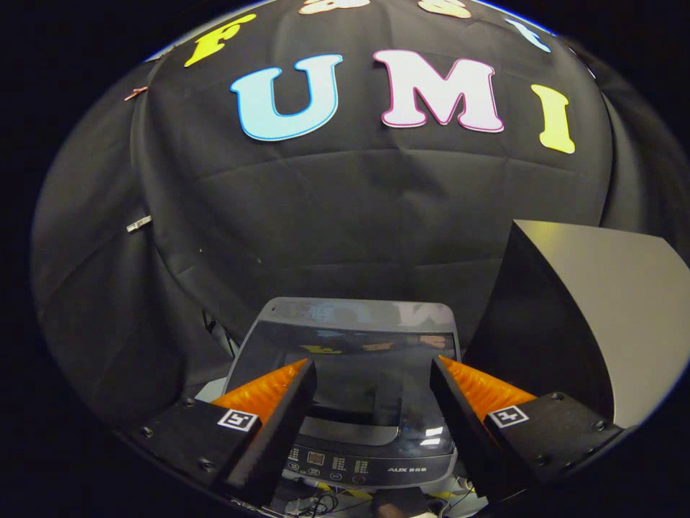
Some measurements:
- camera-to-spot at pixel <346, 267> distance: 74 cm
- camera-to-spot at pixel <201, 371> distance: 91 cm
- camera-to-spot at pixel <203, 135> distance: 52 cm
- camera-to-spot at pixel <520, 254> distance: 19 cm
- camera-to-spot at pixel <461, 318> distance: 83 cm
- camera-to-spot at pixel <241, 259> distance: 77 cm
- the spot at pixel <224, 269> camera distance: 80 cm
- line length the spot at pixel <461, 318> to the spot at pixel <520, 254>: 74 cm
